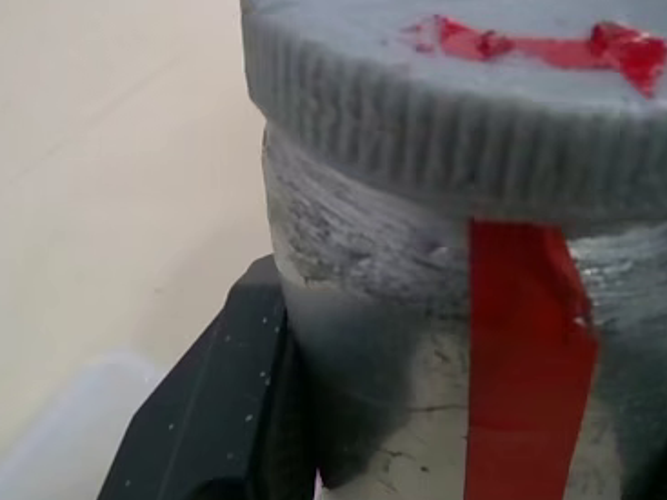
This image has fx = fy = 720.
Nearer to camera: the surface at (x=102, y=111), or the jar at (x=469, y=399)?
the jar at (x=469, y=399)
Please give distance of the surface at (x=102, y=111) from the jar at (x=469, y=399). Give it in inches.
roughly 13.6 inches
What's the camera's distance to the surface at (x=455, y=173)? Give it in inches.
roughly 2.0 inches
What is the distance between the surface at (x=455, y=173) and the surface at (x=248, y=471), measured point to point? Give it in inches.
roughly 1.2 inches
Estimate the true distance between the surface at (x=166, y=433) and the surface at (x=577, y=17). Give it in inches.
roughly 1.9 inches
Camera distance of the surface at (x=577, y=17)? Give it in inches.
roughly 2.2 inches
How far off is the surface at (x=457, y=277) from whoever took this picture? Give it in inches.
roughly 2.1 inches
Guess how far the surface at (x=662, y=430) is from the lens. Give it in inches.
roughly 2.5 inches
